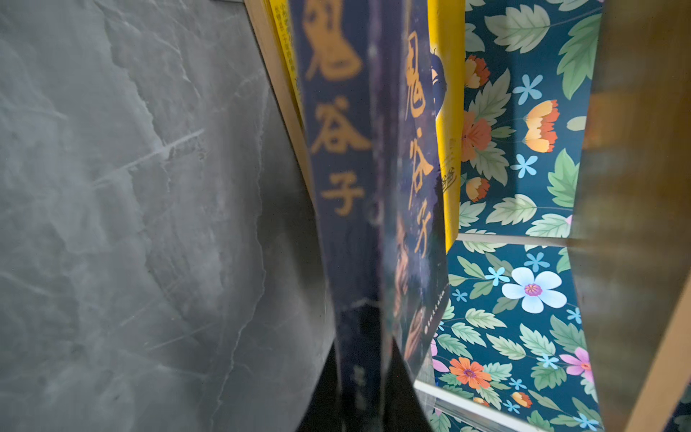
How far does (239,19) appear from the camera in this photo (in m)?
0.145

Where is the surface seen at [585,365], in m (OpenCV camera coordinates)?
(0.384, 0.254, 0.416)

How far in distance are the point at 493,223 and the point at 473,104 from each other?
7.02 inches

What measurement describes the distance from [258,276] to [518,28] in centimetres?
38.0

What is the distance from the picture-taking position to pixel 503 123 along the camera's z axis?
0.339m

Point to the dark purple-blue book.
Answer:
(347, 187)

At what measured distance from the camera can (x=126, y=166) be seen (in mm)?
106

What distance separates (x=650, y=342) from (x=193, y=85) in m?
0.247

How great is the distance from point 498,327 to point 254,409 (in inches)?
18.13

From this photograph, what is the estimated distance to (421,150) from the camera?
0.136 metres

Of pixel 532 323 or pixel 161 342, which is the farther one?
pixel 532 323

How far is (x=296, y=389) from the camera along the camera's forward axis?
19.5cm

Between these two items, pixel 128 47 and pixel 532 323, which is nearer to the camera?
pixel 128 47

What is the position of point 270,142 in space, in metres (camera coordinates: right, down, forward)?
(-0.062, -0.043, 0.167)

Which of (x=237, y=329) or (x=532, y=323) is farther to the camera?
(x=532, y=323)

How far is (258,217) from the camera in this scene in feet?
0.530

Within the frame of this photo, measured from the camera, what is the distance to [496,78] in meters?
0.322

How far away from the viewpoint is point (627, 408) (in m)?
0.125
